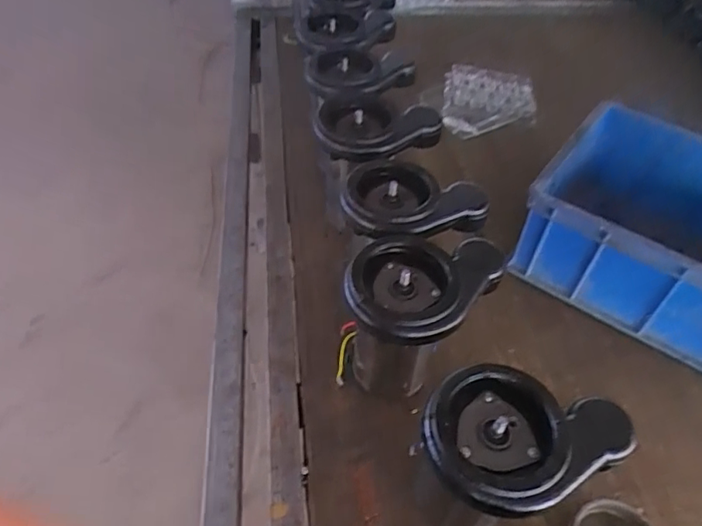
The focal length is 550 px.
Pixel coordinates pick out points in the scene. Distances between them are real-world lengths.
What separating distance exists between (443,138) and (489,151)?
501mm

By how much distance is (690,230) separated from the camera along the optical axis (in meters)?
0.88

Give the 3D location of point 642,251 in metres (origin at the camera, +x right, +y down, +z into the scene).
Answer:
(0.350, -0.014, 0.655)

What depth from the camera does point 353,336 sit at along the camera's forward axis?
0.69 meters

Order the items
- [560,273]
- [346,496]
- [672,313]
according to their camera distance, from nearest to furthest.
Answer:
[346,496] → [672,313] → [560,273]

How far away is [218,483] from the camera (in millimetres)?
592

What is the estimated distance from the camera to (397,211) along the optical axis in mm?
628

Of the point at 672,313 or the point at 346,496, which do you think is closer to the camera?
the point at 346,496

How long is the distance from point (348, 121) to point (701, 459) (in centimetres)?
60.5

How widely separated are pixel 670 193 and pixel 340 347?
583 millimetres

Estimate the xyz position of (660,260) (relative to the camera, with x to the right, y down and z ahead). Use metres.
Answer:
(0.367, -0.003, 0.648)

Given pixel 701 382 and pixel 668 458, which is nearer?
pixel 668 458

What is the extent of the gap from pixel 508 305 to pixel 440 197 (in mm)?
221

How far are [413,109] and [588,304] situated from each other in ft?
1.18

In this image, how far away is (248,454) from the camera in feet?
4.79

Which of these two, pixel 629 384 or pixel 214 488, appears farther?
pixel 629 384

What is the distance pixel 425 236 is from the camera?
24.06 inches

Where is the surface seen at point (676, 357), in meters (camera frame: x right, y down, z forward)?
(0.427, 0.124, 0.717)

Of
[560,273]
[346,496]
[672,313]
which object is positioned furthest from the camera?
[560,273]

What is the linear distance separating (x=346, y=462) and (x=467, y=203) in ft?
1.06

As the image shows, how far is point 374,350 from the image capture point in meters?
0.69

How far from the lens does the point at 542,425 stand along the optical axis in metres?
0.46

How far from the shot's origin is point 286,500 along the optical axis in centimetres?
56.9
